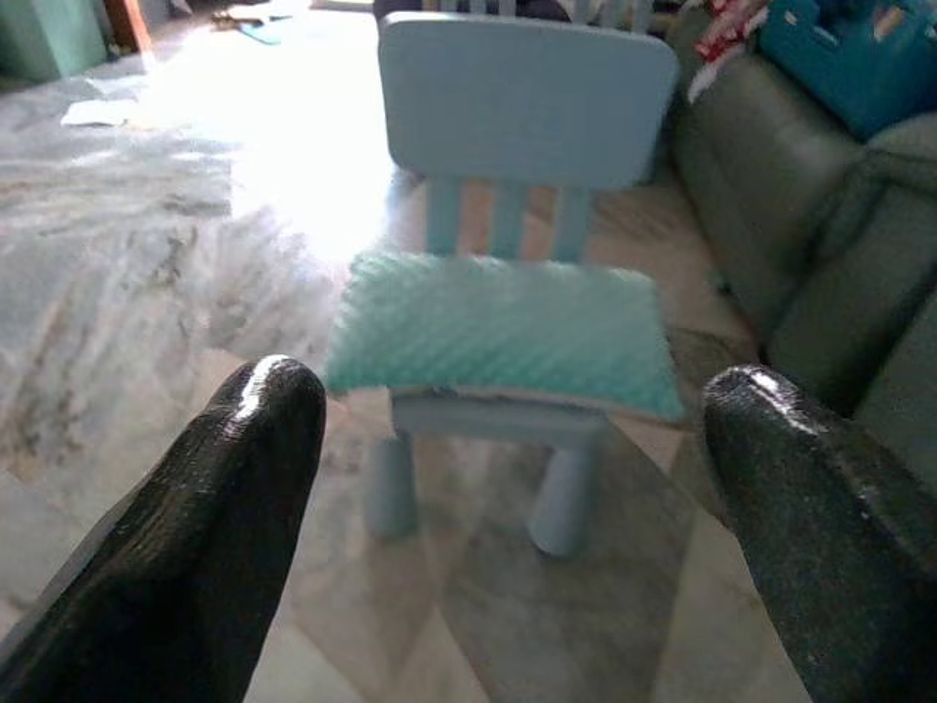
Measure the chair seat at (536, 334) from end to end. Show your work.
True span ≈ 41.5 cm
Opposite edges: (338, 318), (667, 345)
Apparent span = sqrt((667 - 338)^2 + (345 - 318)^2) = 330 px
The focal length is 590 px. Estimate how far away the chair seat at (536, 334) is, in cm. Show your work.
Depth = focal length * true span / apparent span = 590 * 41.5 / 330 = 74.2 cm
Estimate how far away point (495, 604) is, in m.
0.873
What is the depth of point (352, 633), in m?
0.827
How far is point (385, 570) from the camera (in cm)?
89.5
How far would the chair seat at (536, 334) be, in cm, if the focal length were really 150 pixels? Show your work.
Depth = focal length * true span / apparent span = 150 * 41.5 / 330 = 18.9 cm
